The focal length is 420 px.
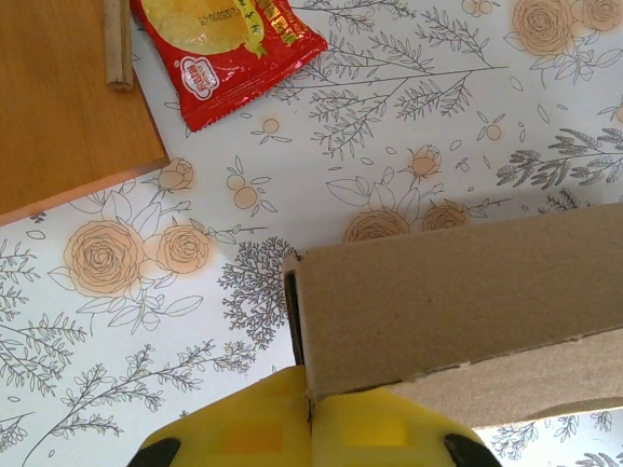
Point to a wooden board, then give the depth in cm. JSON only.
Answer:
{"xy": [31, 95], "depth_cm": 19.9}

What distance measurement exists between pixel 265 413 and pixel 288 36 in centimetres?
20.5

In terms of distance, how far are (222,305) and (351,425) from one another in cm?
16.4

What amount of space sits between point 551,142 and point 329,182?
0.459ft

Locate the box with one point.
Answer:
(474, 300)

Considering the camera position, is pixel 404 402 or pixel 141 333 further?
pixel 141 333

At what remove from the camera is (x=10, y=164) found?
19.7 cm

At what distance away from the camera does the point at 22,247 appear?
8.38 inches

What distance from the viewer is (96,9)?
0.671ft

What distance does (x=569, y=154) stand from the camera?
0.258 m

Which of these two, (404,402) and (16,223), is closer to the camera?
(404,402)

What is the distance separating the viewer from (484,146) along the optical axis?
25.0 cm

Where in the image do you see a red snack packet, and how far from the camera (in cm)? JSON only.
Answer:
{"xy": [226, 36], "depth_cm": 21.7}

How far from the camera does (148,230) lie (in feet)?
0.728

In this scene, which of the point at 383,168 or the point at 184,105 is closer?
the point at 184,105

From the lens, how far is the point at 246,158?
0.757 ft

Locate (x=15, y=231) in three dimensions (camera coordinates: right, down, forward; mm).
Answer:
(-153, -1, 213)

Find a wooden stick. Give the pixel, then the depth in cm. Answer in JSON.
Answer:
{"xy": [118, 30], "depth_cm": 19.5}

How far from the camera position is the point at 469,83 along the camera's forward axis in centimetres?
25.1

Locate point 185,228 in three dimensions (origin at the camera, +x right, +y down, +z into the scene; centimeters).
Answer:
(-6.8, -0.3, 22.5)

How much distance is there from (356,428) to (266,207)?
0.556 feet
